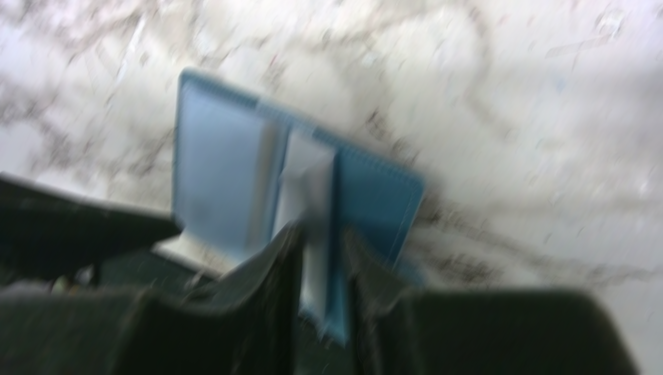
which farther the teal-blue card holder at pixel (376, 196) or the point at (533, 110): The teal-blue card holder at pixel (376, 196)
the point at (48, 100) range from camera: 11.5in
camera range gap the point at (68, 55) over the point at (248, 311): 7.7in
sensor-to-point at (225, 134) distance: 7.0in
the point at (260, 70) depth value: 6.9in
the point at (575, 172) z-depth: 4.8in
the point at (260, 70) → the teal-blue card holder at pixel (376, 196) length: 3.5in
